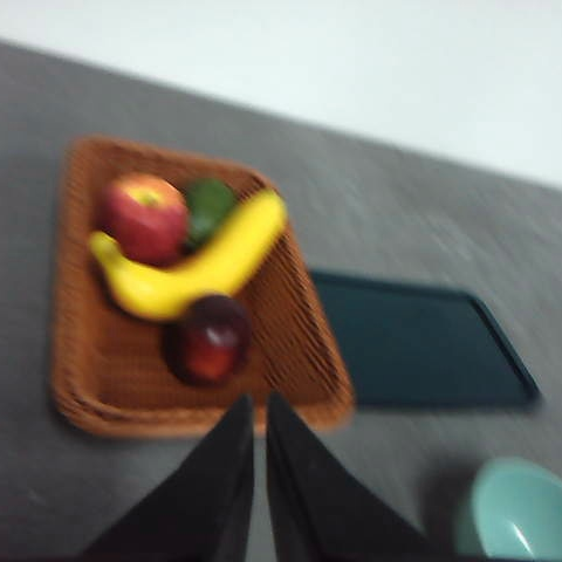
right or left: which way should the glossy dark maroon plum at (x=210, y=340) be moved, in this photo, to come into line with the gripper? -> Right.
which way would the yellow banana at (x=187, y=264) have to go, left or right, to be in the middle of the frame horizontally? -> Right.
